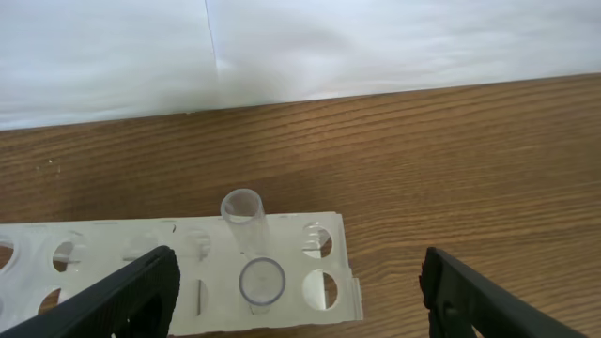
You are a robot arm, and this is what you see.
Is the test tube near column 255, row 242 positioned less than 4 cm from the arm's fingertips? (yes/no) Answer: no
